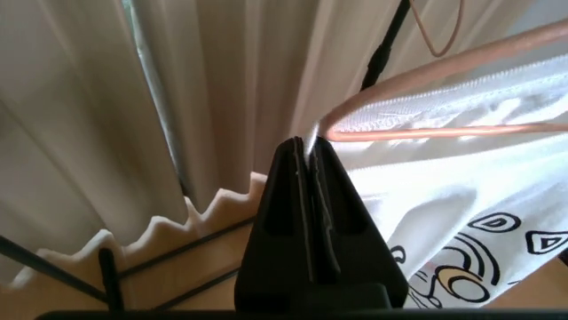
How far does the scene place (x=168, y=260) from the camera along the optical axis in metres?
1.069

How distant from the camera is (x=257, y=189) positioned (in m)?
1.282

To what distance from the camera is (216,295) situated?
102.1cm

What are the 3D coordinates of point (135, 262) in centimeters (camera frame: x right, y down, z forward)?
(-53.2, 37.2, 104.1)

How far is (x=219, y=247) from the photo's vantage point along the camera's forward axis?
112.4 cm

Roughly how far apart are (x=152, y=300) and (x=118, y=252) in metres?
0.220

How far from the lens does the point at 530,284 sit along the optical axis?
1208mm

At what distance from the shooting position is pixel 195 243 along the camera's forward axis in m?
1.108

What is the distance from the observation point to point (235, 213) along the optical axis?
1.208 meters

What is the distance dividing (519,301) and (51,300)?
1728 millimetres

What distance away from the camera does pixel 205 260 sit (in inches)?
42.83

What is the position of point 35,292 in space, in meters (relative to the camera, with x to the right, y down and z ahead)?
(-0.799, 0.431, 0.930)

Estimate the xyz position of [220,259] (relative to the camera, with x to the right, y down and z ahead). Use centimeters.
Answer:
(-23.3, 37.6, 109.7)

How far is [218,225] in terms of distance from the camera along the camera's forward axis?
1.167m
